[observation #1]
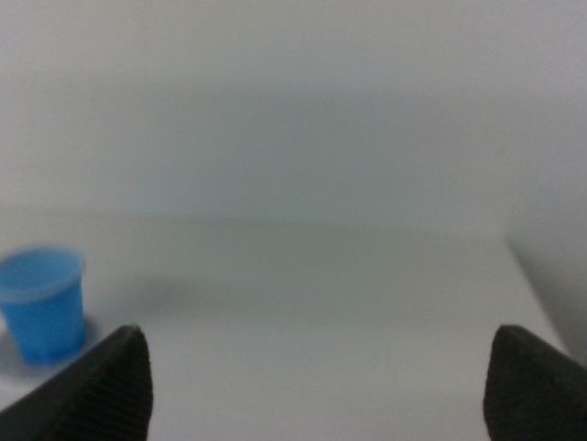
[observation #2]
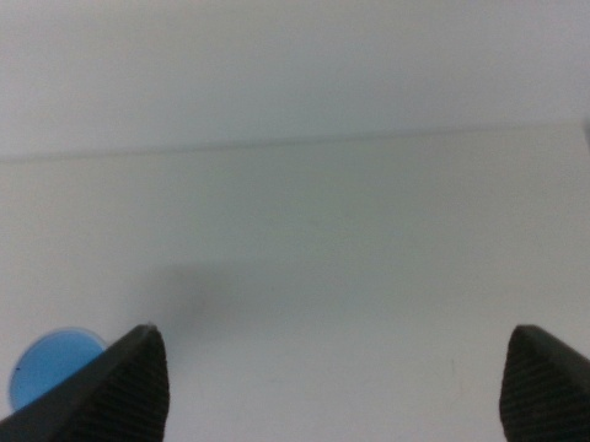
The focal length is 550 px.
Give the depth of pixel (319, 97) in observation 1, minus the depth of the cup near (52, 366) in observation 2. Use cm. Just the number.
19.8

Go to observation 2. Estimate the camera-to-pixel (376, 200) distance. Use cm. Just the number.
52.4

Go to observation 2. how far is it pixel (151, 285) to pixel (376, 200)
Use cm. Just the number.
22.2

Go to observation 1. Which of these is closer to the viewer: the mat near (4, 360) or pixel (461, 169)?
mat near (4, 360)

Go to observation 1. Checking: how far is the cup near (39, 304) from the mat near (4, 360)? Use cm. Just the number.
7.9

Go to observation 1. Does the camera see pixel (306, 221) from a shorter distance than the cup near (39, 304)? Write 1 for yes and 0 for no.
0

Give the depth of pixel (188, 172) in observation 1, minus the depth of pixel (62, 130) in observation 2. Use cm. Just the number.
10.3

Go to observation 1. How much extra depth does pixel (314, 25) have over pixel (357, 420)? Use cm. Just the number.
16.3

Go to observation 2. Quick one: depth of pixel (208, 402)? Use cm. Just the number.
44.5

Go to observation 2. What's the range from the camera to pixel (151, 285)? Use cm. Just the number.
50.6

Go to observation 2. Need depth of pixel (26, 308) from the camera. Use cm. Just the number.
50.8

